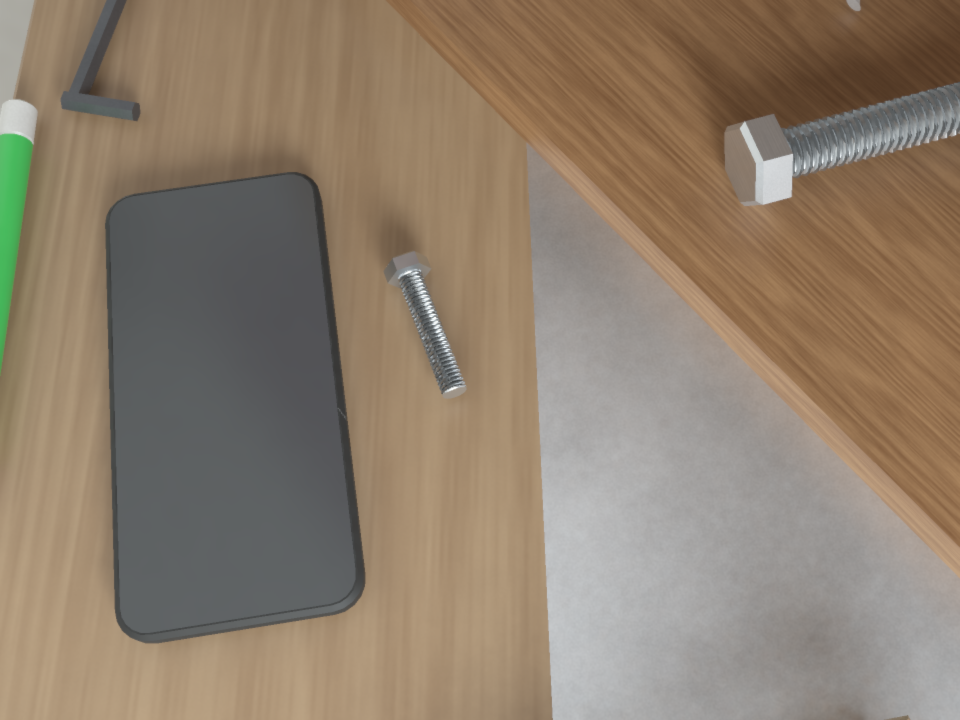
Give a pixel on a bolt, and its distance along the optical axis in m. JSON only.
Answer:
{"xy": [426, 319], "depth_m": 0.319}

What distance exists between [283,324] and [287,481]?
49 mm

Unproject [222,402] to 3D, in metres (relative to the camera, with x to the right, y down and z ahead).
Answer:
(-0.076, 0.013, 0.312)

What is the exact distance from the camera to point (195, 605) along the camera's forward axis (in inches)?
11.39

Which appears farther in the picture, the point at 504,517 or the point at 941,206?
the point at 941,206

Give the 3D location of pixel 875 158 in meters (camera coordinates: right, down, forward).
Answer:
(0.125, -0.064, 0.334)

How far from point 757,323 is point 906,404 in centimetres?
4.7

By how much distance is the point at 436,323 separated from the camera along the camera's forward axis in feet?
1.050

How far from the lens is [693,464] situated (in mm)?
311

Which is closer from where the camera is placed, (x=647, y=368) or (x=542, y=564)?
(x=542, y=564)

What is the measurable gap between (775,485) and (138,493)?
18.4 cm

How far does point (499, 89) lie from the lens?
1.135 ft

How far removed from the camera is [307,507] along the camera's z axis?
29.9 cm

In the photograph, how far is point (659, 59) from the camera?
0.350 meters

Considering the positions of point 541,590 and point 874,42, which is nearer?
point 541,590

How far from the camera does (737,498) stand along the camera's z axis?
30.7 centimetres

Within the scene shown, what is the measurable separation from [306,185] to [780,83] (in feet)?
0.517

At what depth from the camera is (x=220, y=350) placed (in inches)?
12.52
